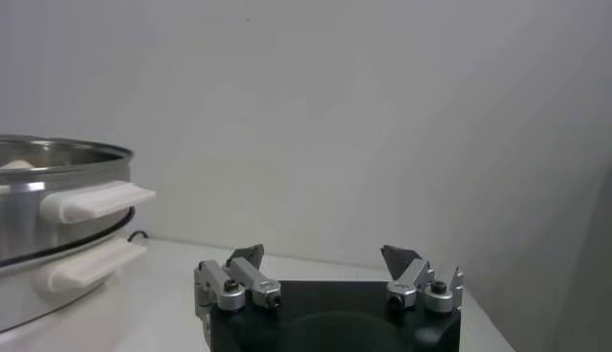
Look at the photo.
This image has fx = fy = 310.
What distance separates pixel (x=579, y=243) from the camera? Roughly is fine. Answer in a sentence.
Pixel (x=579, y=243) sits about 24 inches away.
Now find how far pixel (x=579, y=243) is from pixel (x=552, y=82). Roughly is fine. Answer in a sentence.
That's roughly 12 inches.
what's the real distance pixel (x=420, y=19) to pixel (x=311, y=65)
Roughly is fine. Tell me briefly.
Somewhere around 8 inches.
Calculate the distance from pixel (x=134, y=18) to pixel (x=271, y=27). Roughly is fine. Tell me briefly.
About 11 inches apart.
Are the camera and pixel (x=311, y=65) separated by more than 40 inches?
No
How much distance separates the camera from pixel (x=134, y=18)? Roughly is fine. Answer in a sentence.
It's roughly 24 inches from the lens.
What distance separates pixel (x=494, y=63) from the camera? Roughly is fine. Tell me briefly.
Around 22 inches.
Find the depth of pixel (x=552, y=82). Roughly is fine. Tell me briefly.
22 inches or so.
